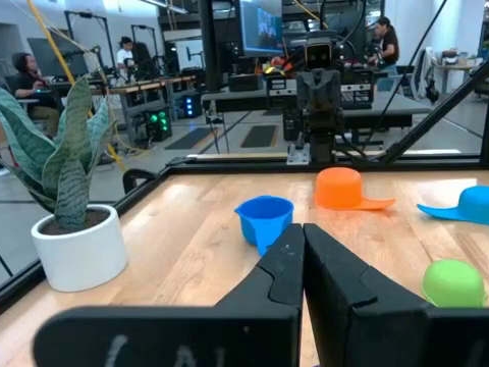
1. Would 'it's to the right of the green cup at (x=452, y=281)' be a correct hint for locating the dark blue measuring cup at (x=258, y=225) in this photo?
no
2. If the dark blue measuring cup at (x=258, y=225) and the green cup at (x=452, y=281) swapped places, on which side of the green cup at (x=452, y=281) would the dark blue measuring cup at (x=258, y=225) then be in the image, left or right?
right
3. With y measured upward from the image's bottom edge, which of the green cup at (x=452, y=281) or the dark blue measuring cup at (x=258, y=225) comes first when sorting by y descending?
the dark blue measuring cup
